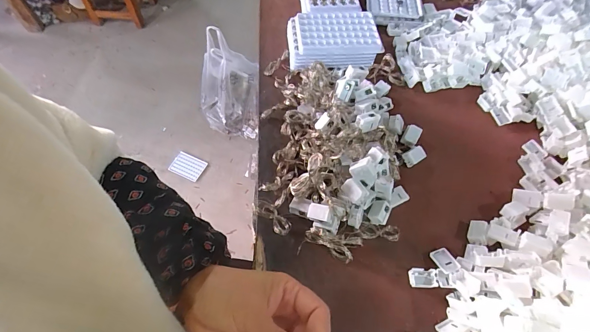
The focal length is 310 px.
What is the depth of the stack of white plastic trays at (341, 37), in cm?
49.1
